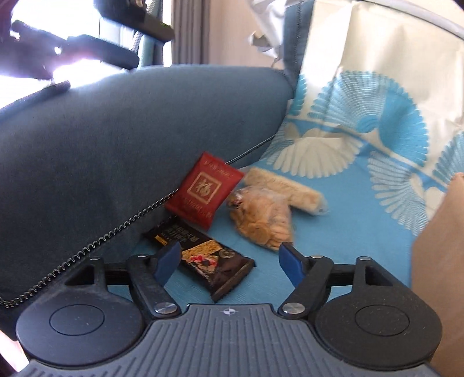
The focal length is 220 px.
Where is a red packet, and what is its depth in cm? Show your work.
Pixel: (204, 190)
Endpoints: (185, 219), (223, 161)
Span in the image = sqrt((223 - 185)^2 + (219 - 161)^2) = 69 px
Actual span: about 8.1 cm
Depth = focal length * actual span / span in the image = 220 * 8.1 / 69 = 25.8 cm
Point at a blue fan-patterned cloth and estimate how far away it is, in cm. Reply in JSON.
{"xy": [333, 232], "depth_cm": 25.6}
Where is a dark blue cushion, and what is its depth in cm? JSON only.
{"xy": [116, 139], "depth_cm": 16.3}
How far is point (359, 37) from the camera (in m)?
0.324
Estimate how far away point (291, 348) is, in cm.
4.1
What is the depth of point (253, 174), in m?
0.295
